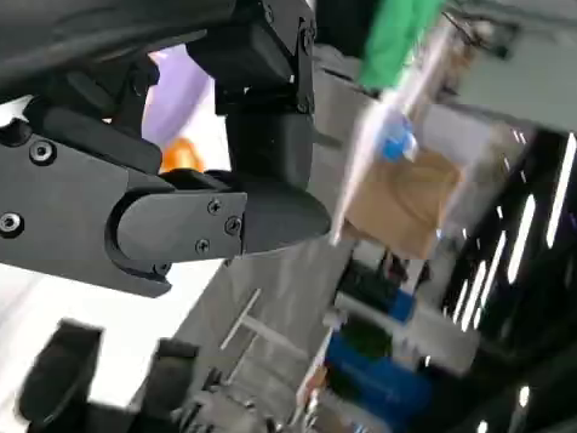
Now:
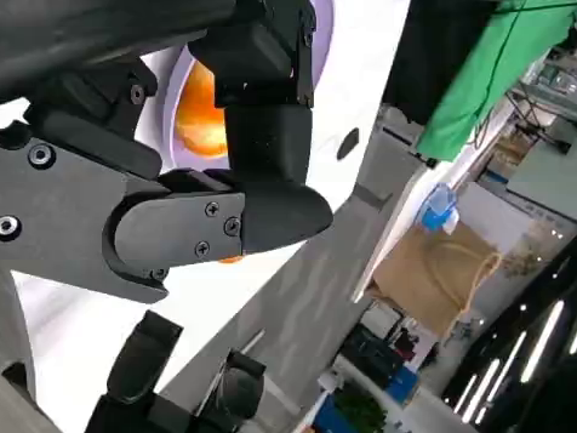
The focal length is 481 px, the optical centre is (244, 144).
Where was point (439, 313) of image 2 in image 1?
[415, 236]
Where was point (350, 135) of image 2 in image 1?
hidden
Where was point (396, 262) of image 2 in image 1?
[367, 197]
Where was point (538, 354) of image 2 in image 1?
[520, 251]
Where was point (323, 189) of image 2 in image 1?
hidden
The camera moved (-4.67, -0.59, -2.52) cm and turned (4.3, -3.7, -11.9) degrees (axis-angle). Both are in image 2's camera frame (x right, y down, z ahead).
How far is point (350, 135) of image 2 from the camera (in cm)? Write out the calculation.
Same point in image 1: hidden, so can't triangulate
Depth ≈ 71.4 cm
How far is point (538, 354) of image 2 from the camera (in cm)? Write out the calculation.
Same point in image 1: (520, 251)
Lens distortion: too large to triangulate
Depth ≈ 401.3 cm
